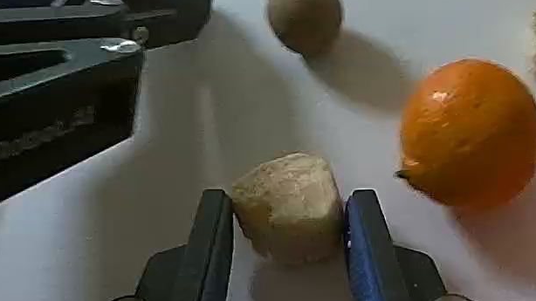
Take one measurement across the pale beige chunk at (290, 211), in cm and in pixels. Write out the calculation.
Physical size ≈ 2.6 cm
Edge pixels: (272, 160), (308, 263)
Size in the image = √((308 − 272)² + (263 − 160)²) = 109 px
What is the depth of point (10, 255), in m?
0.141
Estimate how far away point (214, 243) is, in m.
0.096
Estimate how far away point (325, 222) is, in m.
0.116
